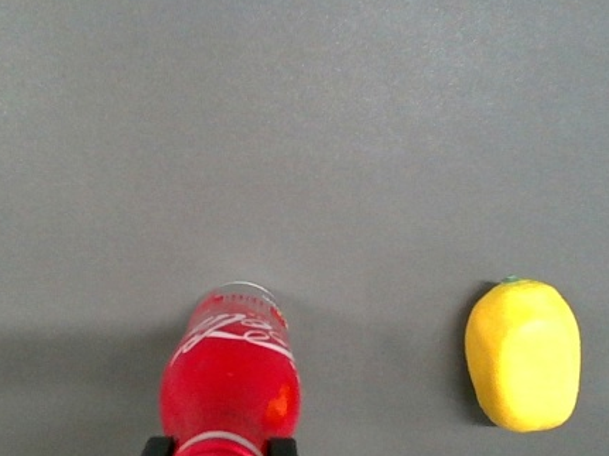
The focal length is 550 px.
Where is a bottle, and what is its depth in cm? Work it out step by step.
Position in the image: (231, 390)
Endpoints: (163, 429), (292, 432)
Apparent size = √((292 - 163)² + (432 - 429)²) = 129 px
Actual size ≈ 3.8 cm
Depth = focal length × actual size / apparent size = 550 × 3.8 / 129 = 16.2 cm
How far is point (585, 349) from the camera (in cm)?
31.0
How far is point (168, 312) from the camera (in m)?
0.304
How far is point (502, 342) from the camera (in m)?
0.274
